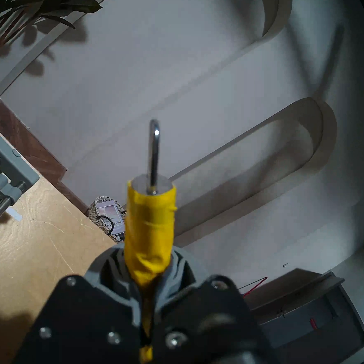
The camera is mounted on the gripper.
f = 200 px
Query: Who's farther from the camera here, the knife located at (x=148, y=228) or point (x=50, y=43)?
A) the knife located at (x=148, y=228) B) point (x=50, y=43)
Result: B) point (x=50, y=43)
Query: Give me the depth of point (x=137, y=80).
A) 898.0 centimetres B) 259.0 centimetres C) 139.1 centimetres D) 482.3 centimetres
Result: C) 139.1 centimetres
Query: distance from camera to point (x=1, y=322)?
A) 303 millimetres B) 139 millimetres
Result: B) 139 millimetres
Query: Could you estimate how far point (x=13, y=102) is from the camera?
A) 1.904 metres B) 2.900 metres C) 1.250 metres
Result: C) 1.250 metres
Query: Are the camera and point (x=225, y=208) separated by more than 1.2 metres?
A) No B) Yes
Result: B) Yes
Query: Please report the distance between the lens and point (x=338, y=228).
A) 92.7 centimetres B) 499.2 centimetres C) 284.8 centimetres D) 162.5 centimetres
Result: C) 284.8 centimetres
